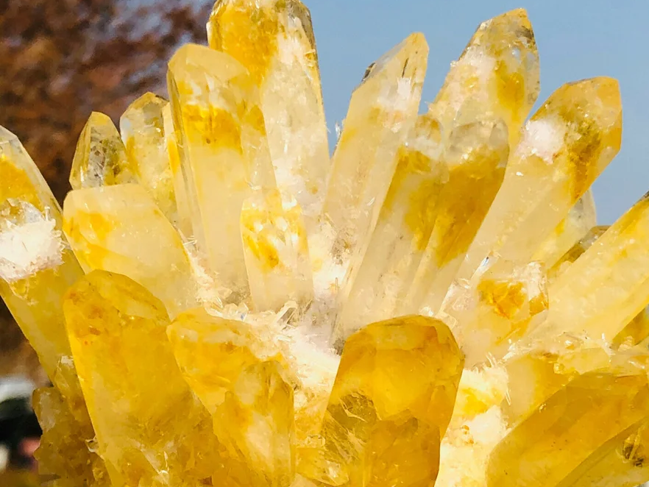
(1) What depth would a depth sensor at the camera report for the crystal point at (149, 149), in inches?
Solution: About 7 in.
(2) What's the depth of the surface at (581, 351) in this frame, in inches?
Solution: About 6 in.
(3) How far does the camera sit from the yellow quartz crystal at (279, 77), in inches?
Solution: About 7 in.
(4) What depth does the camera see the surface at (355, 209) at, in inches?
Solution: About 7 in.
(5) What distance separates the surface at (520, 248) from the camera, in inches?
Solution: About 7 in.
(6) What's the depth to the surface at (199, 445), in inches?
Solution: About 6 in.
